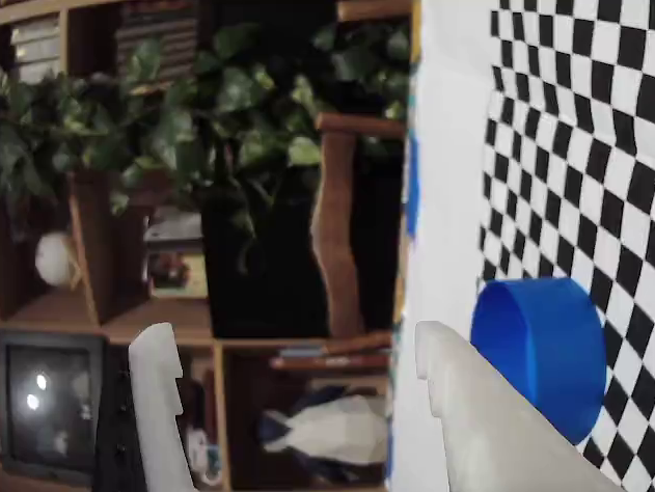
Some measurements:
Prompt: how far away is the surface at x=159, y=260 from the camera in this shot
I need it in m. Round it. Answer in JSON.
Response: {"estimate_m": 1.3}

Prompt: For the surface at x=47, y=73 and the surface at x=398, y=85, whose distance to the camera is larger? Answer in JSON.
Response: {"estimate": "surface at x=47, y=73"}

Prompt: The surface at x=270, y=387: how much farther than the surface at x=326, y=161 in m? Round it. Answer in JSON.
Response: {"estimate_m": 0.6}

